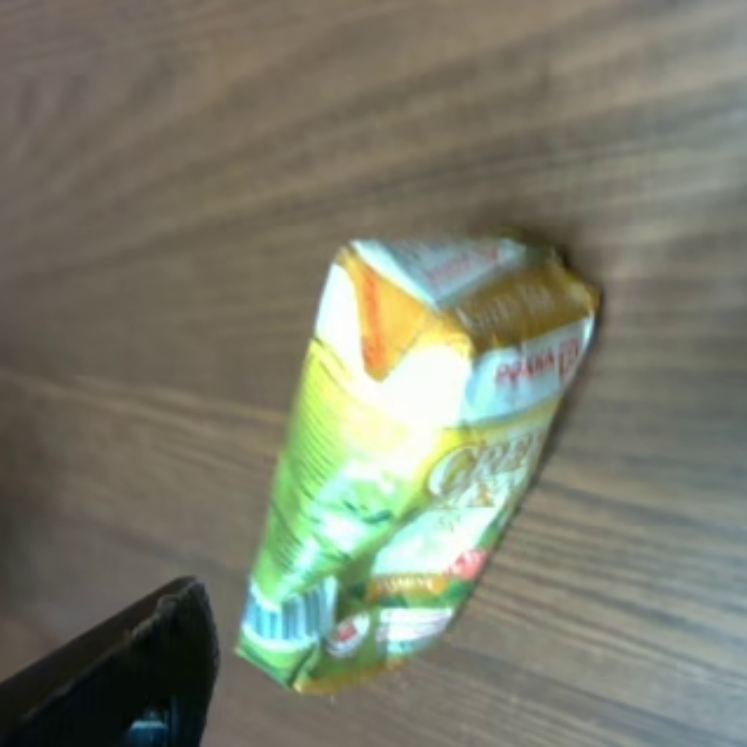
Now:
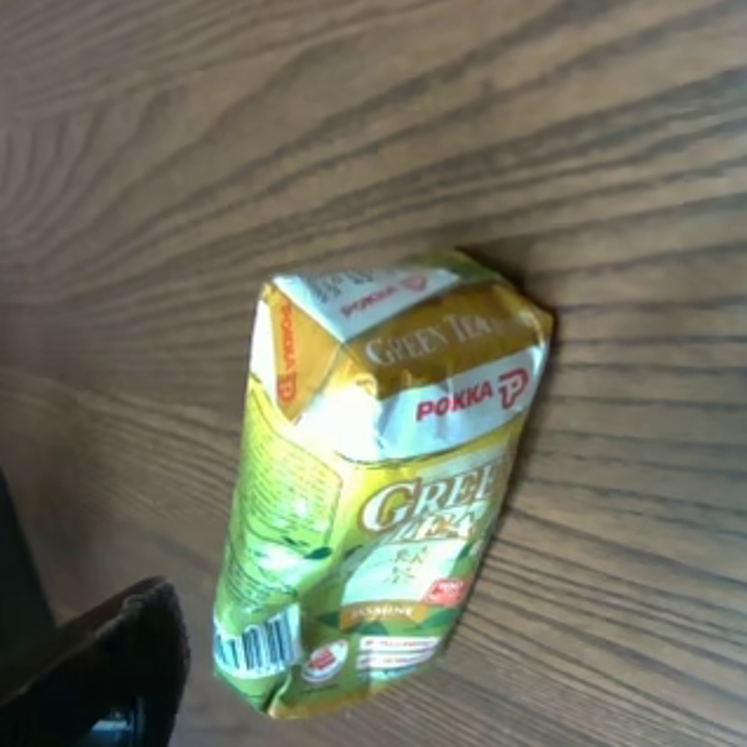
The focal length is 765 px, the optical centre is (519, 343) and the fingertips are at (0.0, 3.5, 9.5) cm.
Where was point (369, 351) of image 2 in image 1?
[460, 312]
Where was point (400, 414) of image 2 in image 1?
[483, 375]
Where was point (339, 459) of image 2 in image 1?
[417, 421]
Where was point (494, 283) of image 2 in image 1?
[548, 256]
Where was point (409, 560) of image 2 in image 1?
[443, 529]
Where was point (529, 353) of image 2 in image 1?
[582, 324]
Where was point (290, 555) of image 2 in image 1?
[347, 520]
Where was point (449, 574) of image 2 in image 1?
[476, 544]
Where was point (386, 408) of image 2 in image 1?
[473, 368]
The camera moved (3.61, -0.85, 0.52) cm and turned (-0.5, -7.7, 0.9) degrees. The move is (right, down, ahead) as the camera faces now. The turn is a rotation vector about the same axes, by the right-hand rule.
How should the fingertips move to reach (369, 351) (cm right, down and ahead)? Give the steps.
Same point in image 1: (460, 312)
Lens distortion: small
Corrected for the turn = (460, 312) rotated by (0.5, 7.7, -0.9) degrees = (562, 305)
Parallax in x = 562 - 369 = 193 px
Pixels from centre = 562 - 519 = 43 px
Depth = (focal length · move right - pixels from centre · move ahead) / parallax = (765 · 3.61 - 43 · 0.52) / 193 = (2761.65 - 22.36) / 193 = 2739.29 / 193 = 14.2 cm
Right of the camera = (x - centre x) · depth / focal length = (369 - 519) · 14.2 / 765 = -2.8 cm
Down from the camera = (y - centre y) · depth / focal length = (351 - 343) · 14.2 / 765 = 0.1 cm
Offset = (right, down, depth) - fingertips = (-2.8, 0.1, 14.2) - (0.0, 3.5, 9.5) = (-2.8, -3.4, 4.7) cm
If I closed now, would that point be between the fingertips? no
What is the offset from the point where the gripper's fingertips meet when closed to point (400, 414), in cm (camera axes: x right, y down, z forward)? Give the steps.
Same point in image 1: (483, 375)
Lens distortion: small
Corrected for the turn = (483, 375) rotated by (0.5, 7.7, -0.9) degrees = (586, 368)
Parallax in x = 586 - 400 = 186 px
Pixels from centre = 586 - 519 = 67 px
Depth = (focal length · move right - pixels from centre · move ahead) / parallax = (765 · 3.61 - 67 · 0.52) / 186 = (2761.65 - 34.84) / 186 = 2726.81 / 186 = 14.7 cm
Right of the camera = (x - centre x) · depth / focal length = (400 - 519) · 14.7 / 765 = -2.3 cm
Down from the camera = (y - centre y) · depth / focal length = (414 - 343) · 14.7 / 765 = 1.4 cm
Offset = (right, down, depth) - fingertips = (-2.3, 1.4, 14.7) - (0.0, 3.5, 9.5) = (-2.3, -2.1, 5.2) cm
If I closed now, would that point be between the fingertips? no
